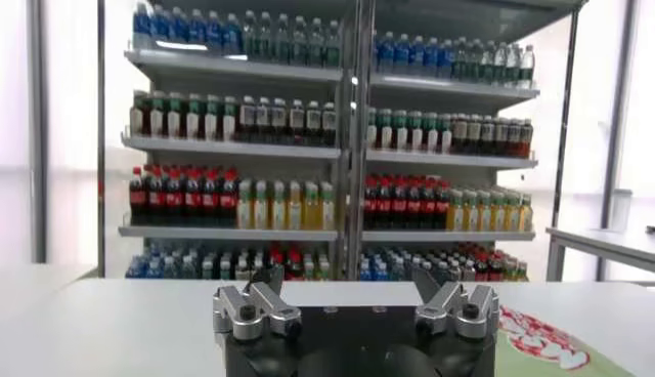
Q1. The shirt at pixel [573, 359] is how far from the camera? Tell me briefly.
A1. Maybe 1.4 feet.

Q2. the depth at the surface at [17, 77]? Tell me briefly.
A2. It's 5.8 feet away.

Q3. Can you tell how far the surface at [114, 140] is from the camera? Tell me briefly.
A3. I'd estimate 5.6 feet.

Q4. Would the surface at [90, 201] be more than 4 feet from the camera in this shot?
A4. yes

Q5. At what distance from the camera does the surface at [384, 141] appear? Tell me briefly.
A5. The depth is 5.0 feet.

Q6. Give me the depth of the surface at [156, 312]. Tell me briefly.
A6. Maybe 1.6 feet.

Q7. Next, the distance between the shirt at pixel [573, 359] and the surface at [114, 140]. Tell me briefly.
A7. That's roughly 6.5 feet.

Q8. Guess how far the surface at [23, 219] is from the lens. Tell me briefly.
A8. Close to 6.0 feet.

